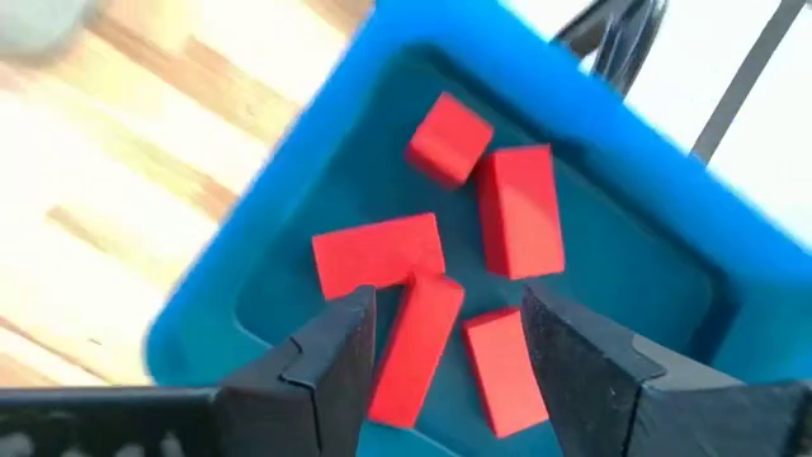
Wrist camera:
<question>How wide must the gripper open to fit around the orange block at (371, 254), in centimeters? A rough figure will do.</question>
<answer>I'd estimate 3 cm.</answer>
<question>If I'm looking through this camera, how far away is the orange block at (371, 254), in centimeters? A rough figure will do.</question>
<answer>The orange block at (371, 254) sits about 20 cm away.</answer>
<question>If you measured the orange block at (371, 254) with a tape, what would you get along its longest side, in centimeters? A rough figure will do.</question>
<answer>Looks like 6 cm.</answer>
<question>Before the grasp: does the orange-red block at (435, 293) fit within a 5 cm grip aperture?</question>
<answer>Yes.</answer>
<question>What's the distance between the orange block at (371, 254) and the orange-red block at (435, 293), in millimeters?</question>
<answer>I'd say 36 mm.</answer>
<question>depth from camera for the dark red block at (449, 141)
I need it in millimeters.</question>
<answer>It's about 192 mm away.</answer>
